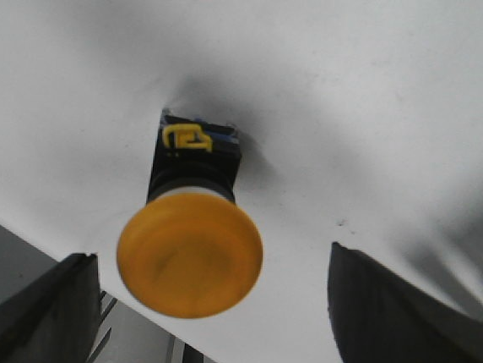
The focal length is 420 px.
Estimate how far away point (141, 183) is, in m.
0.181
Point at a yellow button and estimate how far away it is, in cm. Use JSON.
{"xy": [189, 250], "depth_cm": 10.5}
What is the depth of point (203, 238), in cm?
10.4
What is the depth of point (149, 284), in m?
0.110
